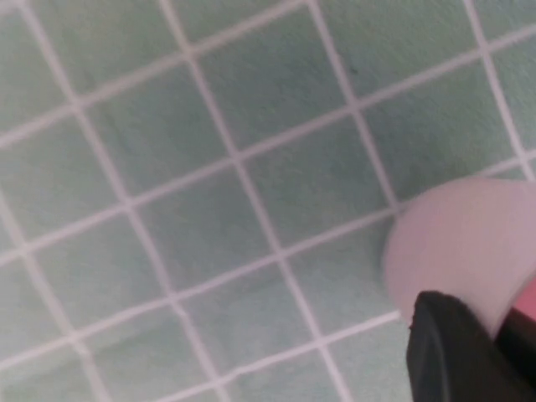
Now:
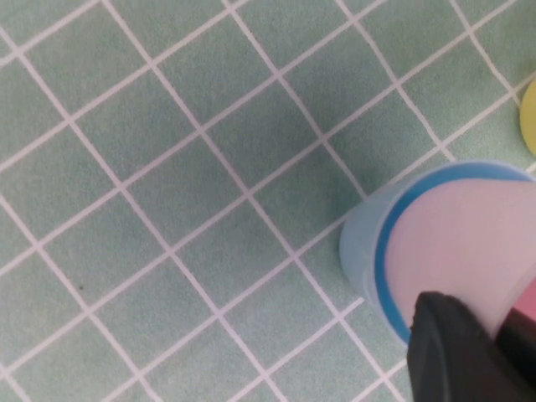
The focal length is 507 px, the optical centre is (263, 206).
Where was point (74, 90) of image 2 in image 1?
out of view
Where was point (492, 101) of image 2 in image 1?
out of view
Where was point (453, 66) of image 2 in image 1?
out of view
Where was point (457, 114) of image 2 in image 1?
out of view
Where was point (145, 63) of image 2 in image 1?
out of view
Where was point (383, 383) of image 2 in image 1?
out of view
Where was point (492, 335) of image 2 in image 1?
on the gripper
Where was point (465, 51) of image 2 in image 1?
out of view
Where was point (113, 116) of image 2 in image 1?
out of view
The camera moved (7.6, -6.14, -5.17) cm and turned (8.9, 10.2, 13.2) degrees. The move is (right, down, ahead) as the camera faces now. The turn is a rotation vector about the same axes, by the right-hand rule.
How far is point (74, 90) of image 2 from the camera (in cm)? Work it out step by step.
Match in image 1: out of view, so can't triangulate
Depth ~ 26.9 cm
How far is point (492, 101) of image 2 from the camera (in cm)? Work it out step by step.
Match in image 1: out of view, so can't triangulate
Depth ~ 27.8 cm
